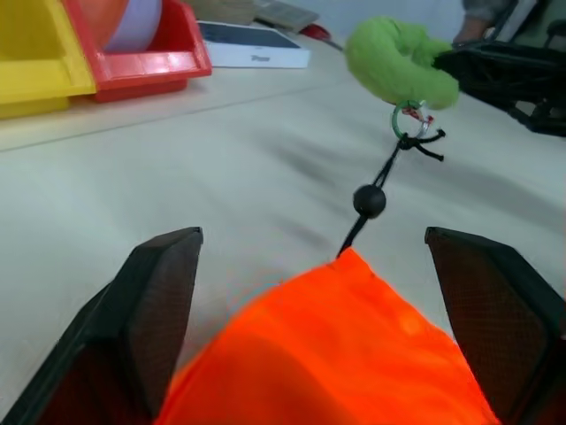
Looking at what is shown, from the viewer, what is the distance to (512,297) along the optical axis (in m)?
0.066

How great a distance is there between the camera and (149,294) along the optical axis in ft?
0.215

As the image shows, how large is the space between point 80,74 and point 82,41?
27 millimetres

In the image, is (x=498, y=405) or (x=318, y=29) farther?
(x=318, y=29)

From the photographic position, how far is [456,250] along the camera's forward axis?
0.087 m

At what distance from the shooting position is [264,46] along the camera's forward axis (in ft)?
1.565

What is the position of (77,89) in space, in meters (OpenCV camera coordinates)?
(-0.158, -0.097, 0.265)

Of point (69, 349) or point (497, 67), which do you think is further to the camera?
point (497, 67)

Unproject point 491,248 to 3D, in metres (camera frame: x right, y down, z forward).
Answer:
(0.045, 0.007, 0.076)

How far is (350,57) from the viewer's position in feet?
0.658

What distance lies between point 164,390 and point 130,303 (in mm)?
23

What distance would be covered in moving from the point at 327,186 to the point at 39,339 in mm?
210

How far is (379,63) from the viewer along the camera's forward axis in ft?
0.633

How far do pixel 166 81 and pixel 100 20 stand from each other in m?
0.068

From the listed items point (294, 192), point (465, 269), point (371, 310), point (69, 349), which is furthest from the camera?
point (294, 192)

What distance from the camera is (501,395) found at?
6.9 cm

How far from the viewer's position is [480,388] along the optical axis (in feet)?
0.250

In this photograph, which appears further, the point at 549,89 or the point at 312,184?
the point at 312,184

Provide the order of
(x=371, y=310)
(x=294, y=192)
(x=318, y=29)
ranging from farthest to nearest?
1. (x=318, y=29)
2. (x=294, y=192)
3. (x=371, y=310)

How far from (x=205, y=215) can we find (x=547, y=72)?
0.727 feet

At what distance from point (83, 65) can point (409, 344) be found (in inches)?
11.77

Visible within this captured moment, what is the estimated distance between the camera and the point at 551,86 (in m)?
0.206

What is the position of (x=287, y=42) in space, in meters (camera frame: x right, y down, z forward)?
(0.007, -0.258, 0.520)
